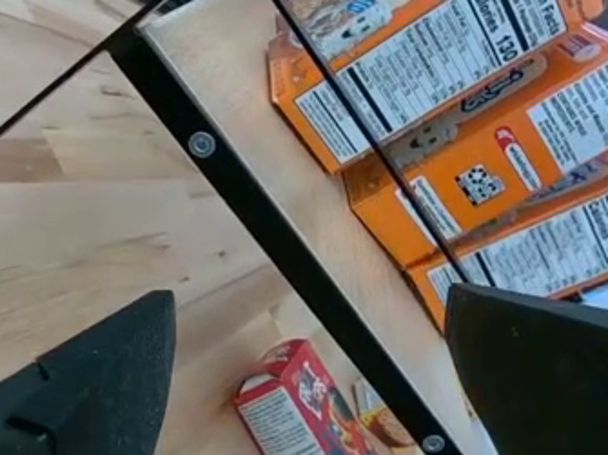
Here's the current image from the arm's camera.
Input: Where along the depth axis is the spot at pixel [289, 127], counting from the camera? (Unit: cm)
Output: 23.0 cm.
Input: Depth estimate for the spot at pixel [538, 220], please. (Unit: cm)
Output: 25.8 cm.
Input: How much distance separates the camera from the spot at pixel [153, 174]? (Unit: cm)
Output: 47.4 cm.
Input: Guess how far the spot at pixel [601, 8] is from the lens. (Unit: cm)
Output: 20.9 cm.
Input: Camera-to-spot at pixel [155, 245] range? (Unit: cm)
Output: 41.6 cm.
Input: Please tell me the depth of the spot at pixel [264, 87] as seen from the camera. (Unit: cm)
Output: 23.0 cm.
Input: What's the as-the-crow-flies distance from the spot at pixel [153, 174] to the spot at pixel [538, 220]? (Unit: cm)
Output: 31.3 cm.
